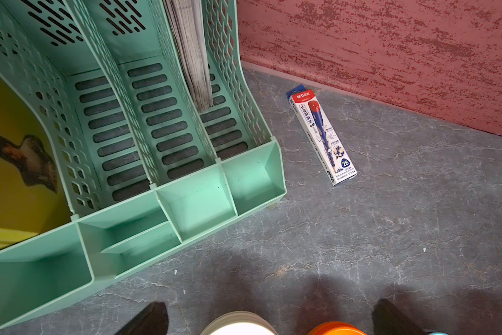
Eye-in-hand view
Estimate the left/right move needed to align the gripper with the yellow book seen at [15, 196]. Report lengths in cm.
The lateral shift required before the jaws line up with the yellow book seen at [15, 196] is 24.2 cm left.
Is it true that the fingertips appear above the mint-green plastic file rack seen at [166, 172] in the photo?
No.
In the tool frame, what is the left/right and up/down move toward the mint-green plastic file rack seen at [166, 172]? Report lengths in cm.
To line the gripper up with the mint-green plastic file rack seen at [166, 172] in its own frame, it should move 16.0 cm left and 4.2 cm down.
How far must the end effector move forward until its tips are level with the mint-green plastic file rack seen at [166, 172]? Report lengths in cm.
To be level with the mint-green plastic file rack seen at [166, 172], the gripper must still advance 24.7 cm.
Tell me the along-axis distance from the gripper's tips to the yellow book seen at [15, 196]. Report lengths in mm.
For the fingertips to be even with the yellow book seen at [15, 196], the arm must advance 117 mm.
